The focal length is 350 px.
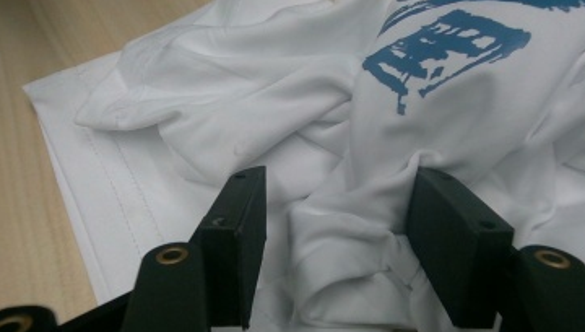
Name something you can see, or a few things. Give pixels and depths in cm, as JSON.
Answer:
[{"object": "cloth", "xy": [350, 217], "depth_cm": 9.1}]

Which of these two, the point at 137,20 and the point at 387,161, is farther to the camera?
the point at 137,20

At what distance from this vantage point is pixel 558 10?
2.99 inches

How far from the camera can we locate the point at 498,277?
0.210 ft

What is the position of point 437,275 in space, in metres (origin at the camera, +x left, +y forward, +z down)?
(-0.031, 0.075, 0.024)

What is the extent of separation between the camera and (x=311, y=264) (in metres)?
0.09

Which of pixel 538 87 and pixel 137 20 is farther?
pixel 137 20

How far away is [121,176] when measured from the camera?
4.83 inches

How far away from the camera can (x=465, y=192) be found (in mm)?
76

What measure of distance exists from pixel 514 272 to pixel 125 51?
0.15 metres

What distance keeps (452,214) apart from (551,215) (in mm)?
41

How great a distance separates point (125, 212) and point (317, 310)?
0.230 ft

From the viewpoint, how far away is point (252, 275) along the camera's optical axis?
0.08m

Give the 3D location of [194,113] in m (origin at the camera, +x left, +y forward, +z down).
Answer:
(0.028, 0.103, -0.015)

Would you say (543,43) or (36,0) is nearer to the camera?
(543,43)

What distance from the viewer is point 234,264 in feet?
0.22

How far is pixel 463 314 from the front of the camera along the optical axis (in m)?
0.07
